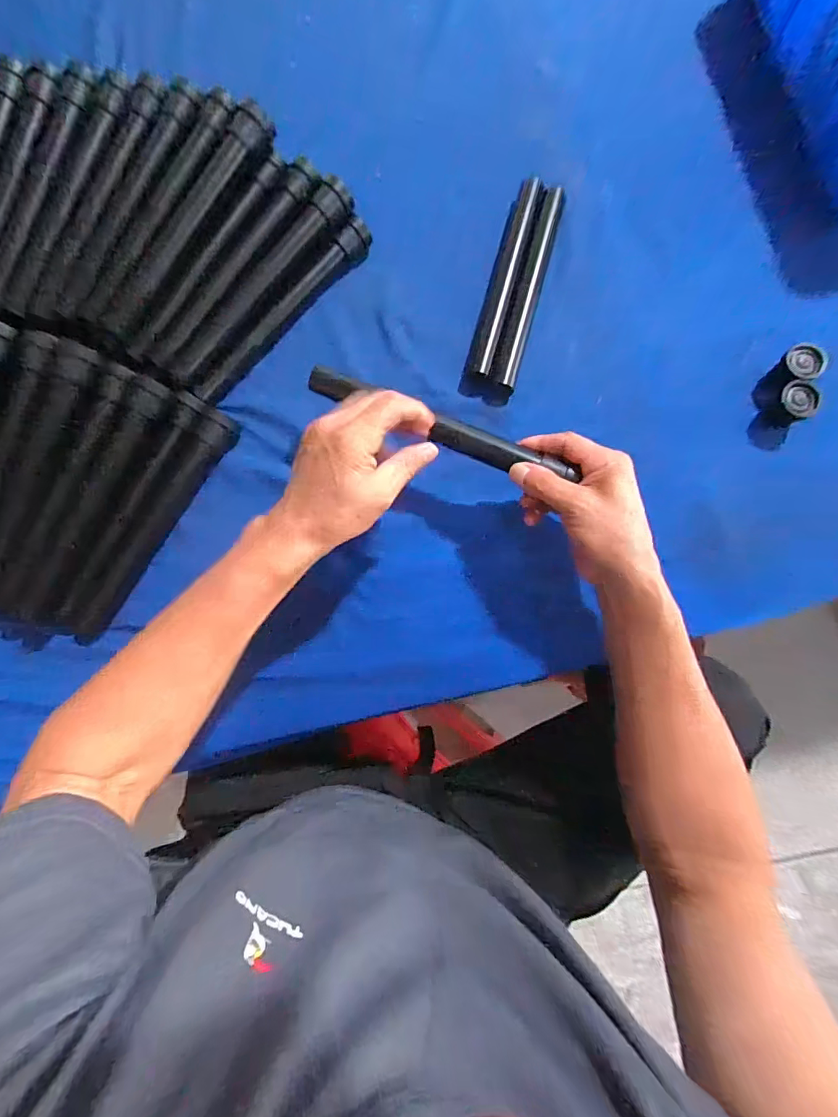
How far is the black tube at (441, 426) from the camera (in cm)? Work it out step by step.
Edge pixels: (309, 377), (579, 482)
Real size ≈ 24.5 cm
Apparent size = √((579 − 309)² + (482 − 377)²) = 290 px
Focal length ≈ 480 px
Distance = focal length × real size ÷ apparent size = 480 × 24.5 ÷ 290 = 40.6 cm
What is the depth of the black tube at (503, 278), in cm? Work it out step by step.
Edge pixels: (533, 177), (473, 379)
Real size ≈ 21.6 cm
Apparent size = √((533 − 473)² + (379 − 177)²) = 211 px
Distance = focal length × real size ÷ apparent size = 480 × 21.6 ÷ 211 = 49.1 cm
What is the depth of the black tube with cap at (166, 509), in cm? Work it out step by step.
Edge pixels: (230, 418), (75, 640)
Real size ≈ 27.0 cm
Apparent size = √((230 − 75)² + (640 − 418)²) = 271 px
Distance = focal length × real size ÷ apparent size = 480 × 27.0 ÷ 271 = 47.8 cm
